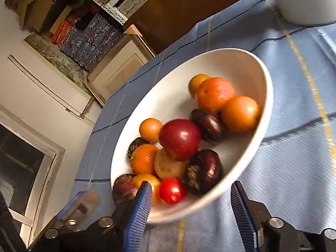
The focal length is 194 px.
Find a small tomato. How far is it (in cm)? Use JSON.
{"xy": [171, 190], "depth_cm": 18.4}
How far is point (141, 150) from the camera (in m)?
0.237
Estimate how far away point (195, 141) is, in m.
0.179
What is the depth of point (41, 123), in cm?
106.0
